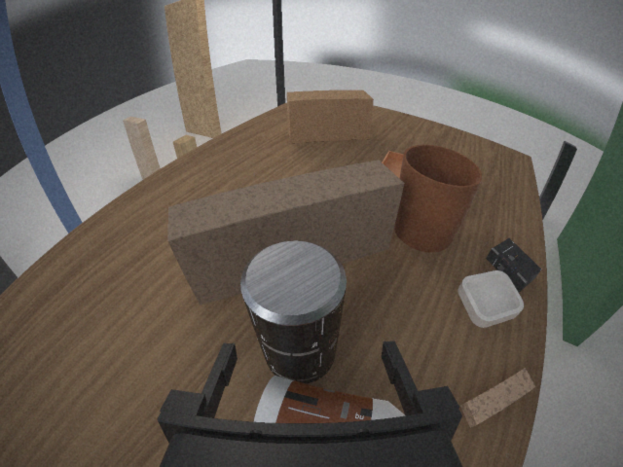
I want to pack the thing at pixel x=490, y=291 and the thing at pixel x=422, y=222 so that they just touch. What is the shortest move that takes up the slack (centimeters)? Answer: 5.5 centimetres
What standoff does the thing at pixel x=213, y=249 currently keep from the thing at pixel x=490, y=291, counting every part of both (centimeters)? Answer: 10.1 centimetres
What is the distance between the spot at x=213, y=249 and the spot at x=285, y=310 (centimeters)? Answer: 12.5 centimetres
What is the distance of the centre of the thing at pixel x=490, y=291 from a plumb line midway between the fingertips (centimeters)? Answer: 23.3 centimetres
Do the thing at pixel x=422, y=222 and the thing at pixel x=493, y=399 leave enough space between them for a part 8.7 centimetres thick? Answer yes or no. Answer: yes
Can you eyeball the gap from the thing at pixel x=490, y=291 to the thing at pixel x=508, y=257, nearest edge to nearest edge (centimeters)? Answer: 0.8 centimetres
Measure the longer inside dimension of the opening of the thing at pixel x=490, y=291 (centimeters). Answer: 6.3 centimetres
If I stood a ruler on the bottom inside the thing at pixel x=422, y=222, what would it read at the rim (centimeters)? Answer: 10.2 centimetres
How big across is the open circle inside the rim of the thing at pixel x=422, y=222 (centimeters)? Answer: 9.3 centimetres
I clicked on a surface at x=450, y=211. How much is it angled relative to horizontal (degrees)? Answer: 87°
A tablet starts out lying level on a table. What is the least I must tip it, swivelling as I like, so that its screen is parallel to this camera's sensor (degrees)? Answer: 47°
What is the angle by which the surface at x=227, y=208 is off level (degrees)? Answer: 0°
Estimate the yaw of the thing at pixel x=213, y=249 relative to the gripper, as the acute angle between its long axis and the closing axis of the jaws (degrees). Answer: 20°
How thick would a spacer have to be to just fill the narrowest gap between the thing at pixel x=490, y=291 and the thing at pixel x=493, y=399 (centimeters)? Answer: 6.3 centimetres
